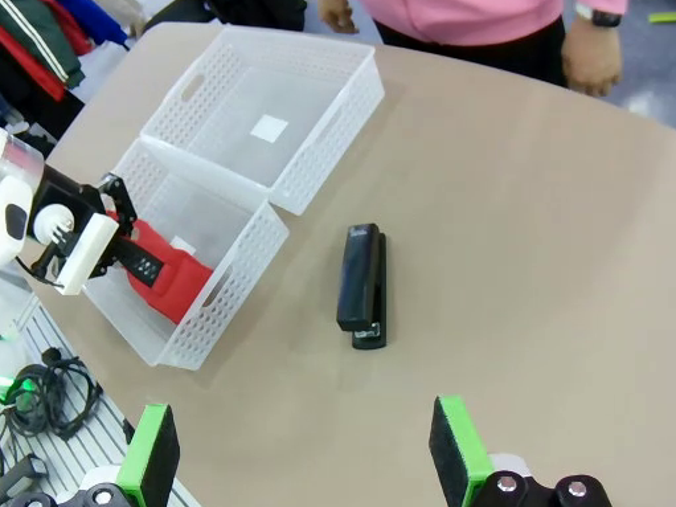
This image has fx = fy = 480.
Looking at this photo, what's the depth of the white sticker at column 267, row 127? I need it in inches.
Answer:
about 25.0 in
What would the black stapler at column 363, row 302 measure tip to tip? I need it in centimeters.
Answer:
about 11.8 cm
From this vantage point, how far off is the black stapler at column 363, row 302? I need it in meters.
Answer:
about 0.412 m
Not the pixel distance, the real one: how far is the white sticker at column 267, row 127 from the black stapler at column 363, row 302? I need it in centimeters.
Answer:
about 33.0 cm
